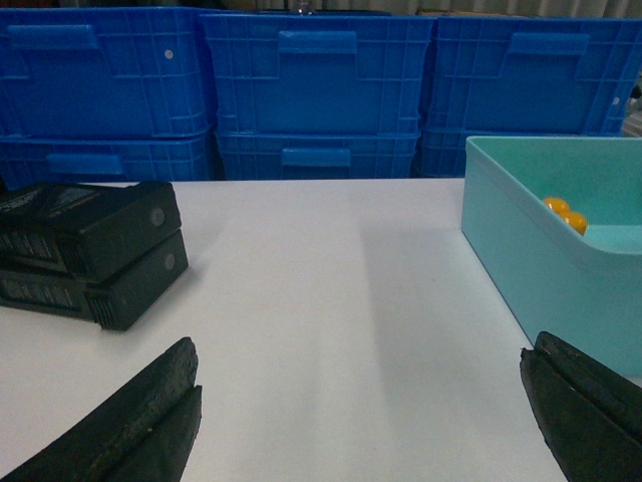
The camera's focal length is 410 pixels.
Query: Quick one: depth of the blue box at column 542, row 250?
Result: The blue box at column 542, row 250 sits about 10.4 inches away.
Query: Does the blue box at column 542, row 250 lie left or right of the jaws?
Result: The answer is right.
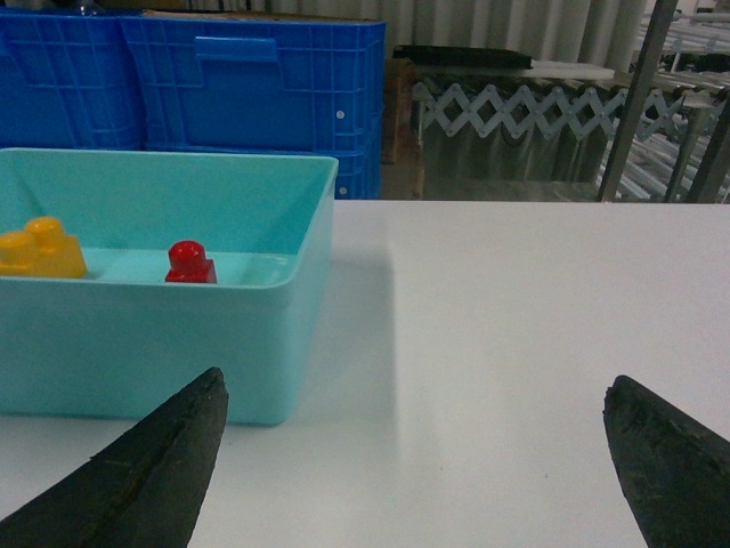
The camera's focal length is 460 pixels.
Query: Quick one: depth of the red block?
Result: The red block sits about 13.4 inches away.
Query: Does the blue box lie left or right of the jaws?
Result: The answer is left.
